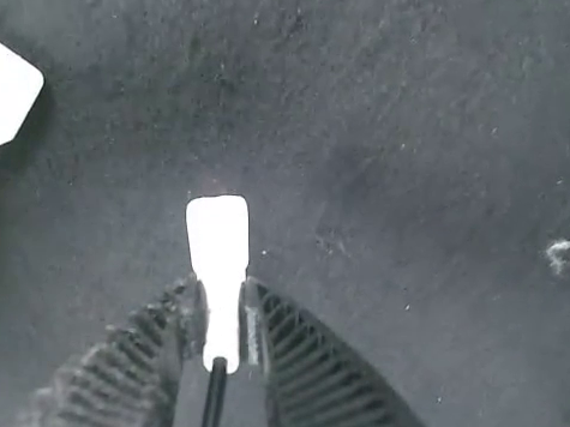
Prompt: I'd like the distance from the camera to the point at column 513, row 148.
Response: Approx. 20.0 cm

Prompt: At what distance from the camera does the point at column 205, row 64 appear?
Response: Approx. 18.6 cm

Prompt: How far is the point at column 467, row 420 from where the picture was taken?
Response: Approx. 24.0 cm

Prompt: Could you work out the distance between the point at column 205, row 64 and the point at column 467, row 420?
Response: Approx. 18.4 cm

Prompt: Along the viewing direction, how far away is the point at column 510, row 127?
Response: Approx. 19.8 cm

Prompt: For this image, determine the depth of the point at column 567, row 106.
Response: Approx. 19.6 cm

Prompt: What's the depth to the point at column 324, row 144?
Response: Approx. 19.7 cm

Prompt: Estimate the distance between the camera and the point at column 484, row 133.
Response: Approx. 19.8 cm

